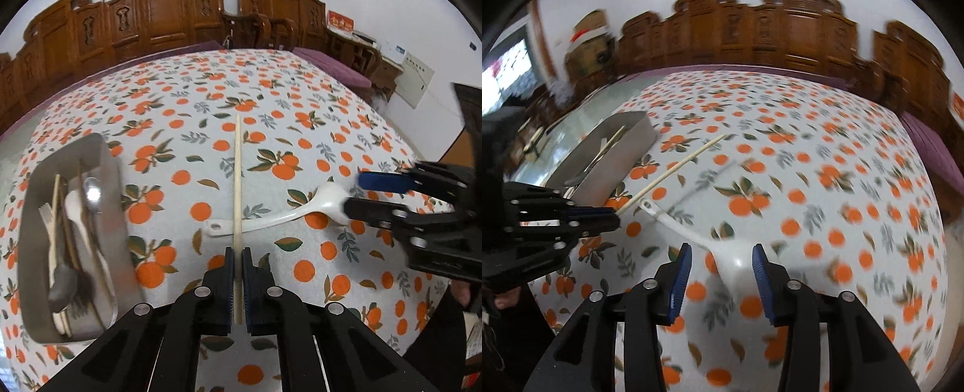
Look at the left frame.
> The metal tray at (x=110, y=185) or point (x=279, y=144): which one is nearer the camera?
Of the metal tray at (x=110, y=185) and point (x=279, y=144), the camera is closer to the metal tray at (x=110, y=185).
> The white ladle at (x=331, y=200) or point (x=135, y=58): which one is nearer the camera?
Of the white ladle at (x=331, y=200) and point (x=135, y=58), the camera is closer to the white ladle at (x=331, y=200).
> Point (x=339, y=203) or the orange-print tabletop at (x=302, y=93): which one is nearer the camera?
Of point (x=339, y=203) and the orange-print tabletop at (x=302, y=93), the camera is closer to point (x=339, y=203).
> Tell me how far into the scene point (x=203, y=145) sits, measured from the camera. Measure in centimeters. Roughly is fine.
From the lens, point (x=203, y=145) is about 24 centimeters away.
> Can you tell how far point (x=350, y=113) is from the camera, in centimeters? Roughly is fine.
Point (x=350, y=113) sits 34 centimeters from the camera.
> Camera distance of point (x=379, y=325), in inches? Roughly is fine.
The depth of point (x=379, y=325) is 5 inches.
